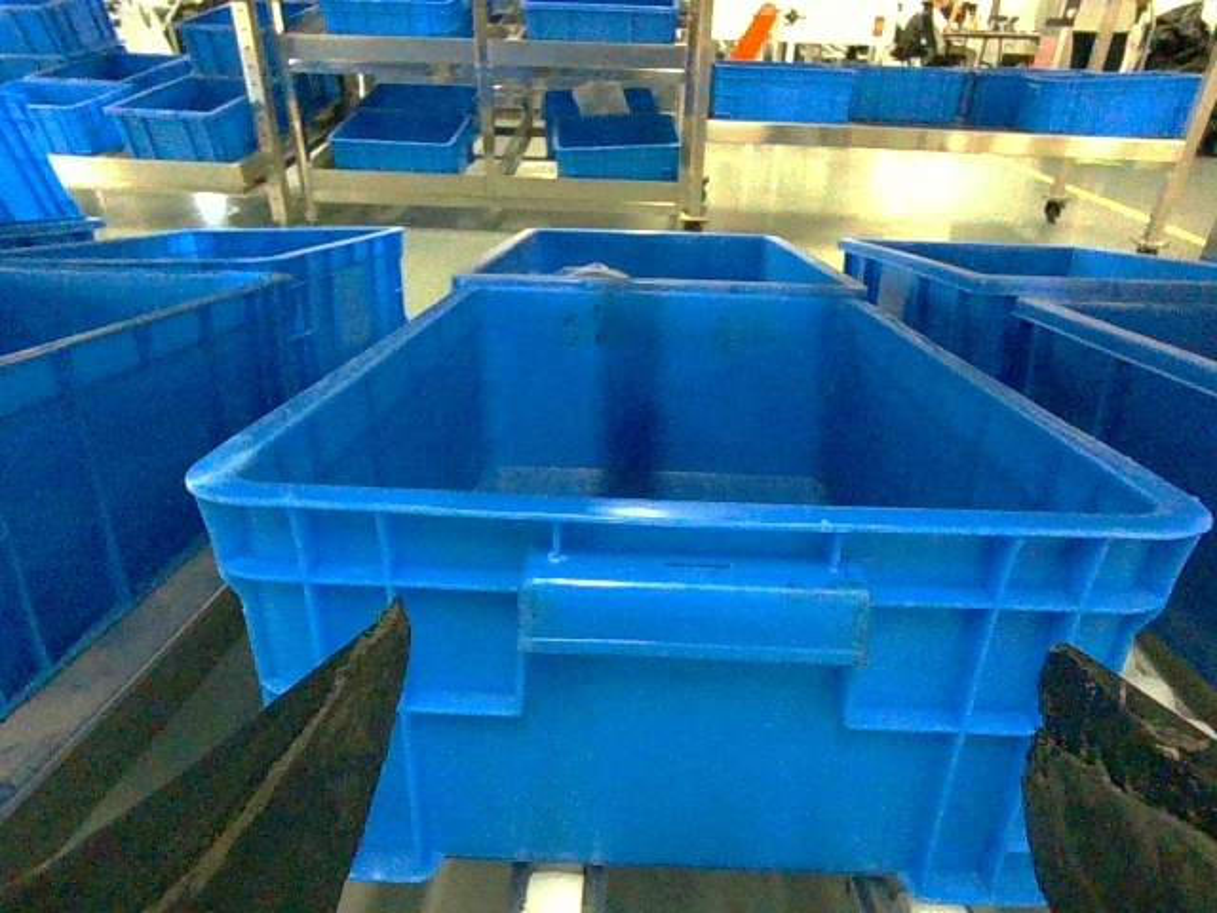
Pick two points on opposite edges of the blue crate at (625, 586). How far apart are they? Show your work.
Actual size ≈ 29.1 cm
Edges: (221, 570), (1158, 608)
Apparent size = √((1158 - 221)² + (608 - 570)²) = 938 px
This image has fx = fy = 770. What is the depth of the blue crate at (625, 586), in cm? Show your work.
Distance = focal length × actual size / apparent size = 770 × 29.1 / 938 = 23.9 cm
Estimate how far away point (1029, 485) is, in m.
0.315
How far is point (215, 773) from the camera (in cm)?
7.4
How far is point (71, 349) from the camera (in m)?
0.394
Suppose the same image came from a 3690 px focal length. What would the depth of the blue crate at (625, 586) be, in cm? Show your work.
Distance = focal length × actual size / apparent size = 3690 × 29.1 / 938 = 114.5 cm
